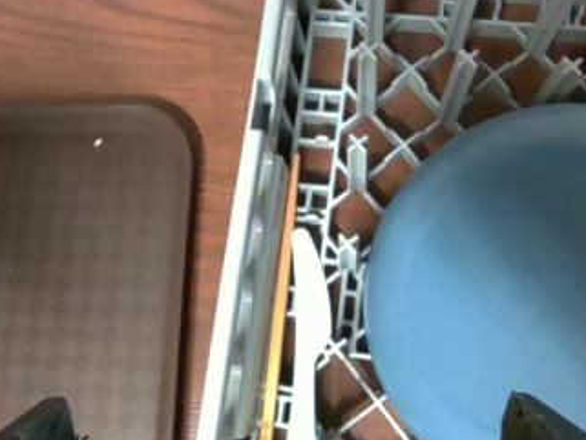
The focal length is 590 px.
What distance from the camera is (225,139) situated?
0.414 meters

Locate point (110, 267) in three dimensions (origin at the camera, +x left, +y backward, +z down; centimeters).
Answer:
(12.3, -40.0, 3.2)

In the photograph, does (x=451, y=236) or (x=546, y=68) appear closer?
(x=451, y=236)

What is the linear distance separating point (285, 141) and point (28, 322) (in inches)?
8.32

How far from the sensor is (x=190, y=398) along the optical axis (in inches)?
14.84

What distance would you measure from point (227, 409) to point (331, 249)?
0.421ft

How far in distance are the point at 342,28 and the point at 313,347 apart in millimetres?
218

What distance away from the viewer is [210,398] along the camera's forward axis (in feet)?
0.902

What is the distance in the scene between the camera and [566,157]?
253 millimetres

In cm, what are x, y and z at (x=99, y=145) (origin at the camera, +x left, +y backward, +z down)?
(13.8, -42.2, -5.3)

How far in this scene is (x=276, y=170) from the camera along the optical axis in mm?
350

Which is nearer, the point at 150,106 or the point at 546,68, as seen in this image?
the point at 546,68

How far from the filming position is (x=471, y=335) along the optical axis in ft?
0.853

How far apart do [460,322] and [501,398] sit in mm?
36

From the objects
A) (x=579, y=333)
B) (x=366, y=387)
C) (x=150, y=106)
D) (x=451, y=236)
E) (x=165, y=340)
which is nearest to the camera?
(x=579, y=333)

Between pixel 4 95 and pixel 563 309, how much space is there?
15.86 inches

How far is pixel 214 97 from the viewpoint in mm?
422

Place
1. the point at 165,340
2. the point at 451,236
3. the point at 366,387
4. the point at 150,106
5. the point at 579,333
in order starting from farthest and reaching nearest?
the point at 150,106 > the point at 165,340 > the point at 366,387 > the point at 451,236 > the point at 579,333

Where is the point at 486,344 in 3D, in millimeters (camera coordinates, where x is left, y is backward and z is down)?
(-84, -257, 54)

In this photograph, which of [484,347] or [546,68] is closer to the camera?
[484,347]

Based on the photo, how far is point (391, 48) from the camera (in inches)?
16.27

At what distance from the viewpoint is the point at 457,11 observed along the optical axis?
0.361m

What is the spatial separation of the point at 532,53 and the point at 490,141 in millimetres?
148
